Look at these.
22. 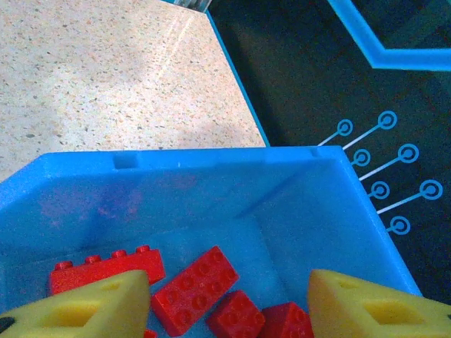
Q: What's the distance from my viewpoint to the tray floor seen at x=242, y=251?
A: 271 millimetres
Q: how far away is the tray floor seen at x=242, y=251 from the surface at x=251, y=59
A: 273 millimetres
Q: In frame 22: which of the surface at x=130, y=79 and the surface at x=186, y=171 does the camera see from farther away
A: the surface at x=130, y=79
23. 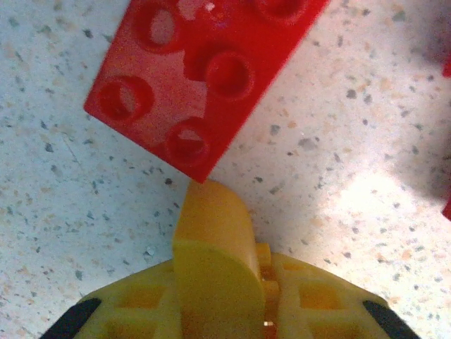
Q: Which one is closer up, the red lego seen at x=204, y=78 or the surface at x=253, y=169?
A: the red lego seen at x=204, y=78
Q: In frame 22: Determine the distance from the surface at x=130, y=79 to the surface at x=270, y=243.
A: 216 millimetres
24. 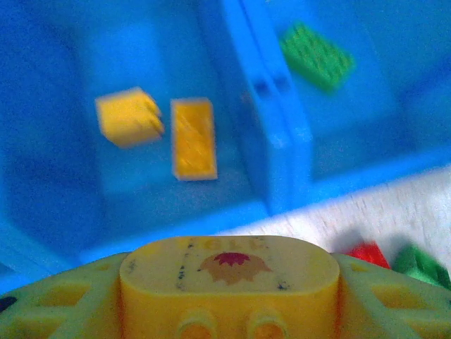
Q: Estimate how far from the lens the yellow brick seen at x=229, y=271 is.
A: 69 millimetres
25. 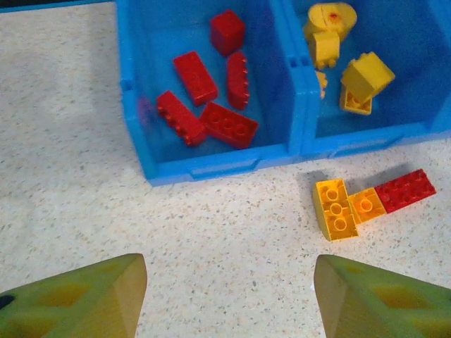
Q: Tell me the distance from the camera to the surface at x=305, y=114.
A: 241 millimetres
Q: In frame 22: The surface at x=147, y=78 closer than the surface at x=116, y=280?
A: nope
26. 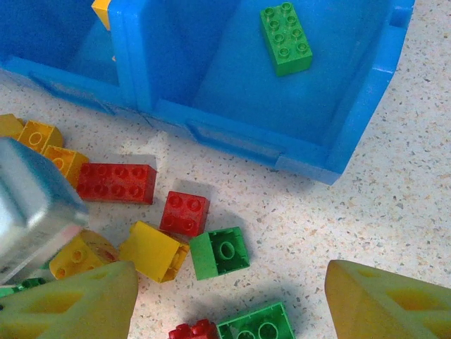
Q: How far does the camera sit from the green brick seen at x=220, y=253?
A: 200 millimetres
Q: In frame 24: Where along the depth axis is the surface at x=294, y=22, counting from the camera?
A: 269 millimetres
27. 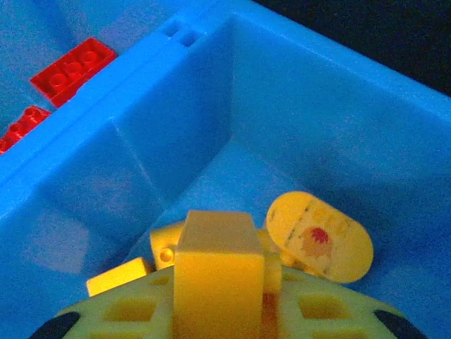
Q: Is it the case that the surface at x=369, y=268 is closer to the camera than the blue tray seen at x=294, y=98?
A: nope
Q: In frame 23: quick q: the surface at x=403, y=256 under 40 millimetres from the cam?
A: nope
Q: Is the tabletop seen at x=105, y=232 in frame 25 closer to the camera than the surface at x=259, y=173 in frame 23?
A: nope
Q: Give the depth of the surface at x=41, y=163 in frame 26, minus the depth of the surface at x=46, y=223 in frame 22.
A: -34 millimetres
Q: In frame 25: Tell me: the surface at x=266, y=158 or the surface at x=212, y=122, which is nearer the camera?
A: the surface at x=266, y=158
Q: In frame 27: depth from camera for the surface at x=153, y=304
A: 68 millimetres
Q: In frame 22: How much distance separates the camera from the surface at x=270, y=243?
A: 280 millimetres
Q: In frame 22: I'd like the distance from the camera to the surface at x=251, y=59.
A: 421 millimetres
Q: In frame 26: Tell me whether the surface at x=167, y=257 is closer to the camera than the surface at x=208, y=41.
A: yep
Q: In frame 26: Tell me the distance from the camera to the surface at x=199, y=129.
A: 201 millimetres
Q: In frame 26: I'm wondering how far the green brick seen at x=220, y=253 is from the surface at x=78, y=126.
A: 196 millimetres
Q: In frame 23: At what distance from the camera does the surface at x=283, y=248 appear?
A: 90 millimetres
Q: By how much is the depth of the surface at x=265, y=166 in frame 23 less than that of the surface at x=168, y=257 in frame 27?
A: 93 millimetres
